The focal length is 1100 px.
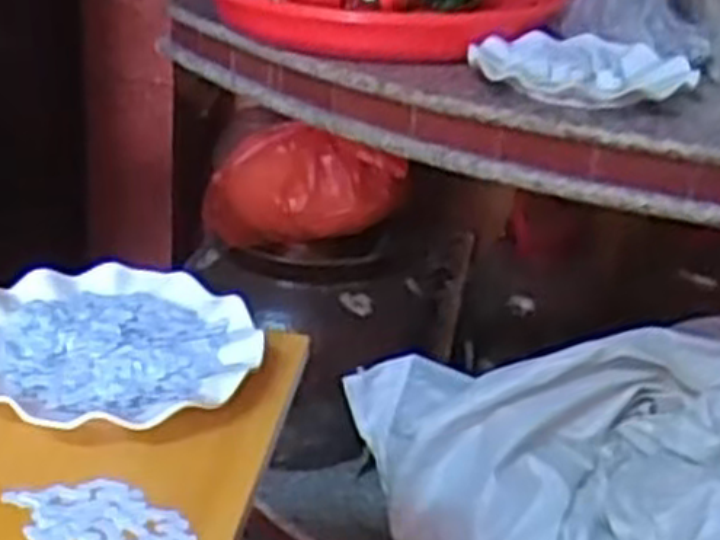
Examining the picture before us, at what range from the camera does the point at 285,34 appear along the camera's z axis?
1023mm

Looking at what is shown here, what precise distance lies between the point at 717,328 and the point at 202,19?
60.0 cm

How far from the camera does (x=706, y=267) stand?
129.4 centimetres

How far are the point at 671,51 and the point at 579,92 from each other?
0.439ft

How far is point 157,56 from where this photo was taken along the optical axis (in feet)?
4.169

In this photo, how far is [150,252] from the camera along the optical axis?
1.409m

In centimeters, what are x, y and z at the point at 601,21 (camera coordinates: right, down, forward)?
(22.1, -22.9, 106.8)

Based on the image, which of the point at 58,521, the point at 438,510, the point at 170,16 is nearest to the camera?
the point at 58,521

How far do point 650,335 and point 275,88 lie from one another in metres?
0.433

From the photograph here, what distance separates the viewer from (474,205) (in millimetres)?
1399

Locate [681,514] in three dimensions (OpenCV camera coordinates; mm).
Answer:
(267, 205, 950)

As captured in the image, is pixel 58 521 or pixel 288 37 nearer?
pixel 58 521

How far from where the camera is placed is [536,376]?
1.089 metres

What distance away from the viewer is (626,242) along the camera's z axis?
4.283 feet

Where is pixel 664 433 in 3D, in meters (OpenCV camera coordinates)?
(0.298, 0.162, 1.123)

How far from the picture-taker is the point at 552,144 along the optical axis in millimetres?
897

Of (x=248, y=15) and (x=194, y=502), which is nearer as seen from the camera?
(x=194, y=502)

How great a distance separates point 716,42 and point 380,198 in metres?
0.366

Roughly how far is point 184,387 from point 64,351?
0.256ft

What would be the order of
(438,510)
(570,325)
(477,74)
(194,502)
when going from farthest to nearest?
(570,325)
(438,510)
(477,74)
(194,502)

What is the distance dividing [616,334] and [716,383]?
0.103 meters

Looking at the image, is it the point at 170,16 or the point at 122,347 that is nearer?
the point at 122,347

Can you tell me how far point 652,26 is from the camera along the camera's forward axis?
1.053 m
